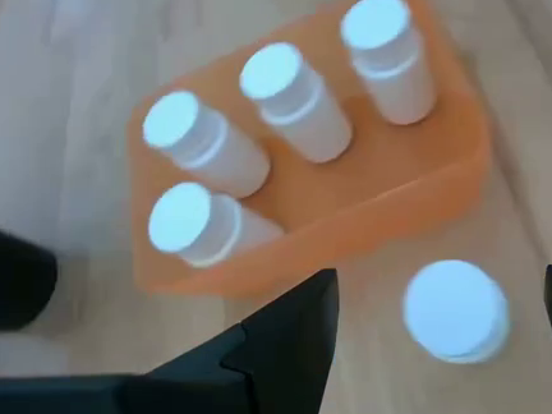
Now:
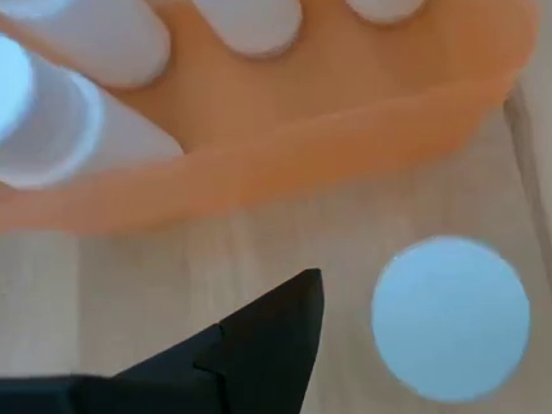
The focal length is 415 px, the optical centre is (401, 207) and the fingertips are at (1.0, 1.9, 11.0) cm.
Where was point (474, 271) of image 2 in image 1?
[459, 279]
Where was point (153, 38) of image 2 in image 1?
[261, 163]
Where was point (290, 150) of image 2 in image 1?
[350, 222]
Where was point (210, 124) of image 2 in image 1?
[300, 212]
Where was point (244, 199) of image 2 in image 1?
[327, 260]
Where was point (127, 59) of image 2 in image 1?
[247, 179]
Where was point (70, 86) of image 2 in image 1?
[225, 205]
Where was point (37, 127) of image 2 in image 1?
[211, 231]
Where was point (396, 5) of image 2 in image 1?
[414, 113]
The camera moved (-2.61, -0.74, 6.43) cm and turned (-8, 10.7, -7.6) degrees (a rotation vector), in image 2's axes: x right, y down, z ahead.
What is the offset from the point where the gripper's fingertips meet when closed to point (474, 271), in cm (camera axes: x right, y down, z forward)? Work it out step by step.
Same point in image 1: (459, 279)
Lens distortion: small
Without the rotation = (459, 279) rotated by (8, -10.7, 7.6) degrees = (375, 222)
Parallax in x = 375 − 474 = -99 px
Pixels from centre = 375 − 401 = -26 px
Depth = (focal length × move right − pixels from centre × move ahead) ÷ parallax = (415 × (-2.61) − (-26) × 6.43) ÷ (-99) = (-1083.15 − (-167.18)) ÷ (-99) = -915.97 ÷ (-99) = 9.3 cm
Right of the camera = (x − centre x) × depth ÷ focal length = (474 − 401) × 9.3 ÷ 415 = 1.6 cm
Down from the camera = (y − centre y) × depth ÷ focal length = (271 − 207) × 9.3 ÷ 415 = 1.4 cm
From the fingertips = (right, down, depth) − fingertips = (1.6, 1.4, 9.3) − (1.0, 1.9, 11.0) = (0.6, -0.5, -1.7) cm
Between the fingers? maybe
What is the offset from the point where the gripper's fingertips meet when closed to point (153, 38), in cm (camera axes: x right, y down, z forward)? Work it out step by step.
Same point in image 1: (261, 163)
Lens distortion: small
Without the rotation = (261, 163) rotated by (8, -10.7, 7.6) degrees = (174, 70)
Parallax in y = 70 − 38 = 32 px
Pixels from centre = 70 − 207 = -137 px
Depth = (focal length × move down − pixels from centre × move ahead) ÷ parallax = (415 × (-0.74) − (-137) × 6.43) ÷ 32 = (-307.1 − (-880.91)) ÷ 32 = 573.81 ÷ 32 = 17.9 cm
Right of the camera ≈ -10.8 cm
Down from the camera ≈ -7.4 cm
From the fingertips = (right, down, depth) − fingertips = (-10.8, -7.4, 17.9) − (1.0, 1.9, 11.0) = (-11.8, -9.3, 6.9) cm
Between the fingers? no
